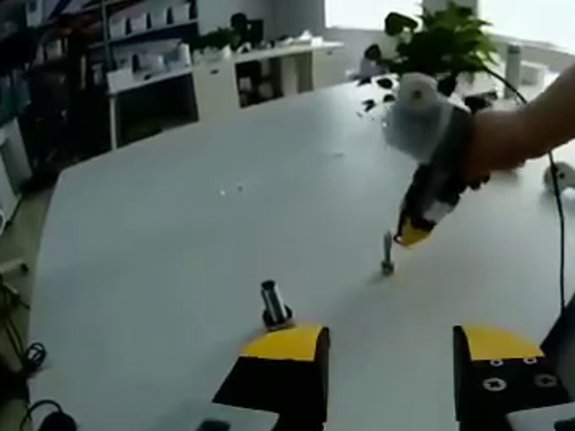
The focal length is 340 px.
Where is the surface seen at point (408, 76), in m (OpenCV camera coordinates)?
(0.102, -0.120, 0.267)

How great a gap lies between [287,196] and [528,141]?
1.455ft

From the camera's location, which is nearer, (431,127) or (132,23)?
(431,127)

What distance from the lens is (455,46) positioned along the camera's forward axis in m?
0.809

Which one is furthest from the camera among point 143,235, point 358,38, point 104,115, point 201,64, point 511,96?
point 104,115

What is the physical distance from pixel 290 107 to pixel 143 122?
3615 millimetres

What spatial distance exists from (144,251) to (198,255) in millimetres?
110

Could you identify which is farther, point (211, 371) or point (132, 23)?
point (132, 23)

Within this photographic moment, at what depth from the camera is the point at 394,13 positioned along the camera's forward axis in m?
0.871

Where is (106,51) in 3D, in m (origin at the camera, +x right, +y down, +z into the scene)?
(-3.036, -2.337, 4.412)

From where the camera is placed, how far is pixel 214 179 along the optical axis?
744 mm

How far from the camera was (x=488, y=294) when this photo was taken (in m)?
0.351

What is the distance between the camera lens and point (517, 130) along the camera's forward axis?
9.43 inches

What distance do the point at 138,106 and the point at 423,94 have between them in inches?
200.96

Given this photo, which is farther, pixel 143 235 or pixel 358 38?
pixel 358 38

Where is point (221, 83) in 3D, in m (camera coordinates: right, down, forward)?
(-0.659, -1.164, 2.960)

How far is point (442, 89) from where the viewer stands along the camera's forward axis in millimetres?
274

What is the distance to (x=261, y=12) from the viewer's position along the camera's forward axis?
5.254 metres

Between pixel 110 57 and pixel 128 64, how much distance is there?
33.8 cm

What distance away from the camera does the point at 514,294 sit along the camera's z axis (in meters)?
0.340

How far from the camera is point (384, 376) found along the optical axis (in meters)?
0.302

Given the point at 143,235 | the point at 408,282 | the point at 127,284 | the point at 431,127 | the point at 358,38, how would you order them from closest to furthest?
the point at 431,127 → the point at 408,282 → the point at 127,284 → the point at 143,235 → the point at 358,38

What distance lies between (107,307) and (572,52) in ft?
8.932
